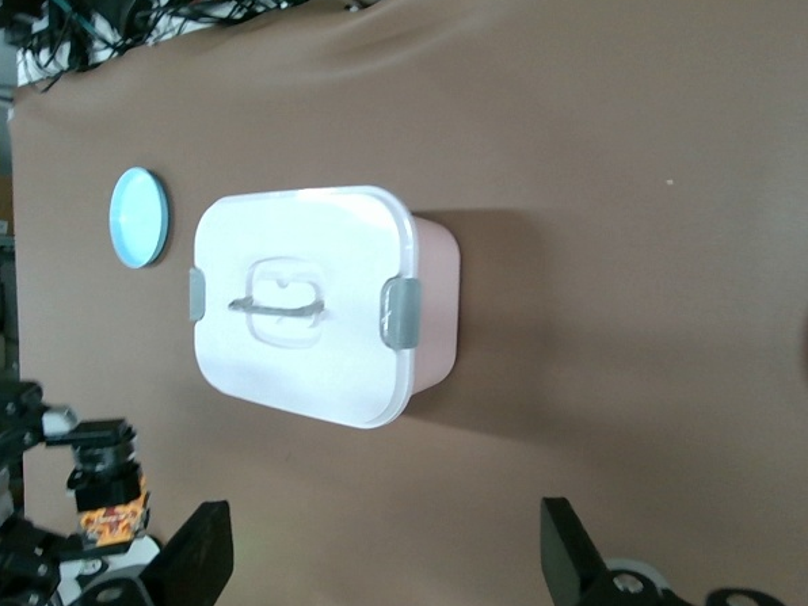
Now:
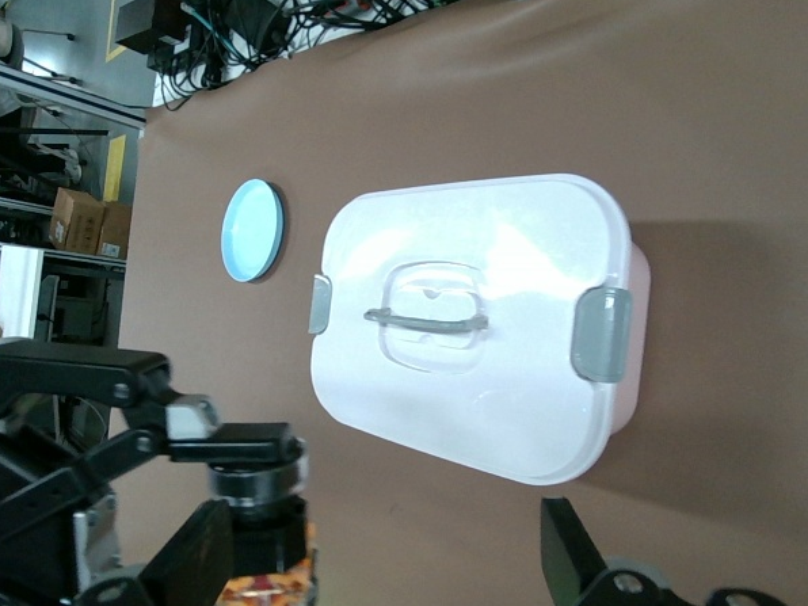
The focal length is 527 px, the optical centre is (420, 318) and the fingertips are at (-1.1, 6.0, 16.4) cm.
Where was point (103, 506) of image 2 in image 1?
[1, 477]
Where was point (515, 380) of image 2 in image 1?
[346, 350]
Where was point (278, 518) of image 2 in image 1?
[119, 475]
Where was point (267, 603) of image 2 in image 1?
[115, 524]
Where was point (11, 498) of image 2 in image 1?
out of view
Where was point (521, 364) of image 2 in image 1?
[348, 338]
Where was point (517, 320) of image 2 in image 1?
[344, 303]
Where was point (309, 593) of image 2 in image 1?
[142, 516]
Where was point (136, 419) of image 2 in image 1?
[22, 424]
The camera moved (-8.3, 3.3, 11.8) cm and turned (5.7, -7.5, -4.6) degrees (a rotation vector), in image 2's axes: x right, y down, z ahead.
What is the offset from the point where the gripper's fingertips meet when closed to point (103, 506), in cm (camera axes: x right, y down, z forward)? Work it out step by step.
In image 1: (1, 477)
Lens distortion: small, but the point shifts too little to triangulate reliably
Depth: about 17.5 cm
Right of the camera: about -10.7 cm
Down from the camera: about 6.3 cm
Offset = (right, down, depth) - fingertips = (-10.7, 6.3, 17.5) - (-1.1, 6.0, 16.4) = (-9.6, 0.3, 1.1) cm
Would closing now pinch that exact spot? no
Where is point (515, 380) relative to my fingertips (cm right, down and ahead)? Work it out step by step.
In image 1: (346, 350)
Lens distortion: small
Corrected for the turn = (346, 350) rotated by (-5.7, 7.5, 4.6) degrees = (411, 399)
Parallax in x = 411 - 515 = -104 px
Pixels from centre = 411 - 420 = -9 px
Depth = (focal length * move right - pixels from centre * move ahead) / parallax = (527 * (-8.3) - (-9) * 11.8) / (-104) = (-4374.1 - (-106.2)) / (-104) = -4267.9 / (-104) = 41.0 cm
Right of the camera = (x - centre x) * depth / focal length = (515 - 420) * 41.0 / 527 = 7.4 cm
Down from the camera = (y - centre y) * depth / focal length = (380 - 318) * 41.0 / 527 = 4.8 cm
Offset = (right, down, depth) - fingertips = (7.4, 4.8, 41.0) - (-1.1, 6.0, 16.4) = (8.5, -1.2, 24.6) cm
Would closing now pinch that exact spot? no
